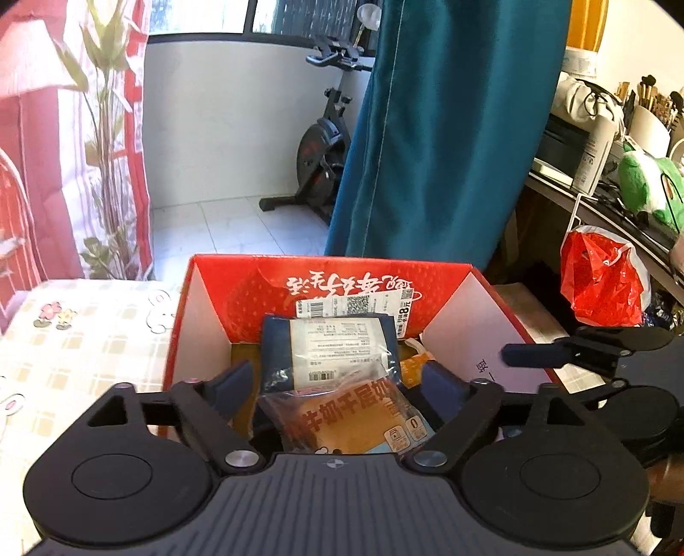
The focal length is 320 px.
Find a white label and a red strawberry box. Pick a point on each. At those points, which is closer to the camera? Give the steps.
White label: at (328, 348), depth ≈ 28.6 cm
Red strawberry box: at (457, 313), depth ≈ 34.6 cm
Depths: 28.6 < 34.6
Closer: white label
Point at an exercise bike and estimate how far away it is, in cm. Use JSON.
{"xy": [324, 145], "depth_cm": 147.9}
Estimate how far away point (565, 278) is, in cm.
36.2
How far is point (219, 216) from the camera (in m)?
1.683
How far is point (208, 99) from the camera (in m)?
1.436
